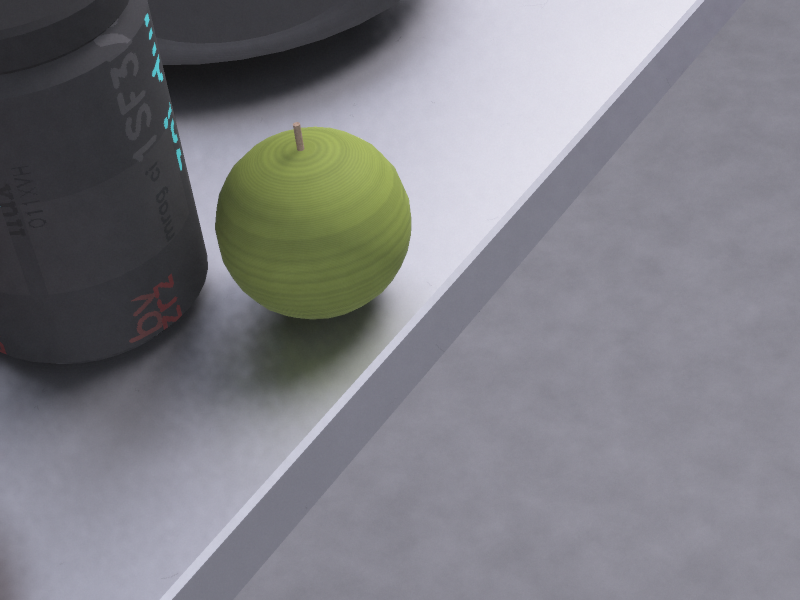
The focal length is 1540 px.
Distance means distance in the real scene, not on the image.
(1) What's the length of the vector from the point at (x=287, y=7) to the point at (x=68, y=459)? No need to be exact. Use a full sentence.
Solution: As the crow flies, the point at (x=287, y=7) to the point at (x=68, y=459) is 29 centimeters.
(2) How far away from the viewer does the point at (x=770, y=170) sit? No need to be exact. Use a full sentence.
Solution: The point at (x=770, y=170) has a depth from the camera of 212 centimeters.
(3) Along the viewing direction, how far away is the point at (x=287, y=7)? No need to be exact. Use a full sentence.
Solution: The picture puts the point at (x=287, y=7) at a depth of 72 centimeters.
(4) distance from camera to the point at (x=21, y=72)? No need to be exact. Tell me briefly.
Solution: The depth of the point at (x=21, y=72) is 47 centimeters.
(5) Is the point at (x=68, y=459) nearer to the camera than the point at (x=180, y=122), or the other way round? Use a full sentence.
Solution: The nearer to the camera, of the point at (x=180, y=122) and the point at (x=68, y=459), is the point at (x=68, y=459).
